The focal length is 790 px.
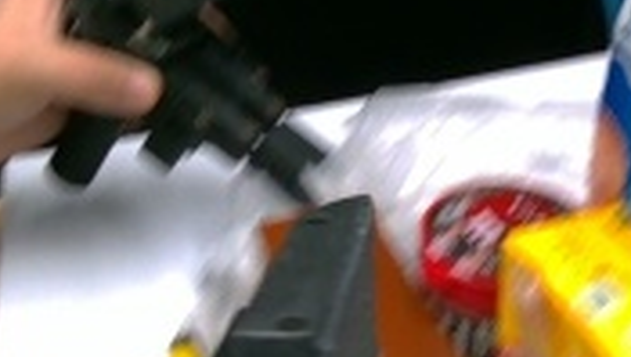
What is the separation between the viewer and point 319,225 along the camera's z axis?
9.9 centimetres

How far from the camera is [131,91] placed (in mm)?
356

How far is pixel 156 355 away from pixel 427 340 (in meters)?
0.14

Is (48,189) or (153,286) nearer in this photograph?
(153,286)

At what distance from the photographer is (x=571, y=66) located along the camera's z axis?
22.14 inches

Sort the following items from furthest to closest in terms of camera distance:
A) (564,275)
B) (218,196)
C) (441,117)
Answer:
(218,196) > (441,117) > (564,275)

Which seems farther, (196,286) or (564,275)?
(196,286)

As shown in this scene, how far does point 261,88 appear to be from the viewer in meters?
0.41

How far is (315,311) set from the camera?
0.254 ft

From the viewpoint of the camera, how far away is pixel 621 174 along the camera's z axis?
0.26 meters

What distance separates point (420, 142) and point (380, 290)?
0.280 ft

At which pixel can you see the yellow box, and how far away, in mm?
[582,329], 191 mm

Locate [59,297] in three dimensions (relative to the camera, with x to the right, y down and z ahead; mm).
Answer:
(-116, 56, 388)

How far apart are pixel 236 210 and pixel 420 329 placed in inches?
7.08

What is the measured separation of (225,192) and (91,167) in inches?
2.85

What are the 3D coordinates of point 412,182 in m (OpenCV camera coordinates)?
(0.044, 0.002, 0.345)

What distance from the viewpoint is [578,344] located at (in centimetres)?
19.3

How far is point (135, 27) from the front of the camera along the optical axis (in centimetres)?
37.1
